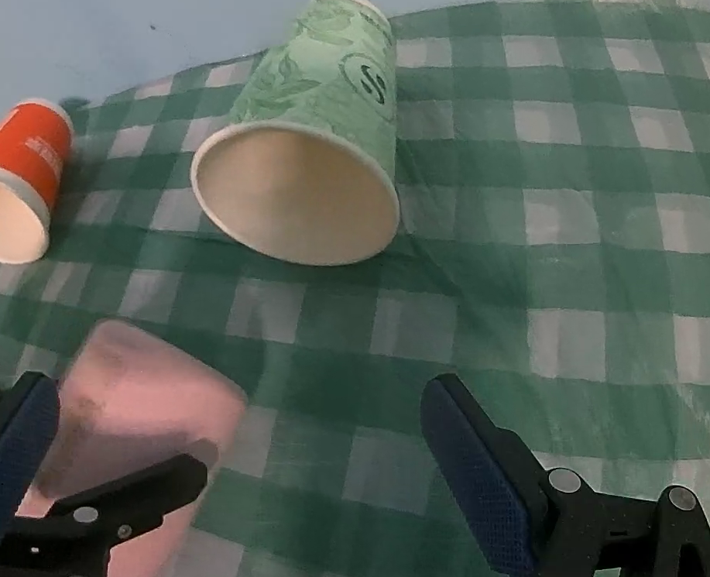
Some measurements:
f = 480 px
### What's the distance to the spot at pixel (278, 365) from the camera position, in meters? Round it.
Maybe 0.21 meters.

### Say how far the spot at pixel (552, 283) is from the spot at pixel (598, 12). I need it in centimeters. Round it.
Roughly 20 centimeters in a straight line.

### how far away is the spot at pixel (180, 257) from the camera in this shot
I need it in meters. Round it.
Approximately 0.24 meters.

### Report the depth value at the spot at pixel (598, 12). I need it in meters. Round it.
Maybe 0.25 meters.

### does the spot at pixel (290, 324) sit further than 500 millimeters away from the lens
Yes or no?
No.

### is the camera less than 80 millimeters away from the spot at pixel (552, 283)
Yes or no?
No.

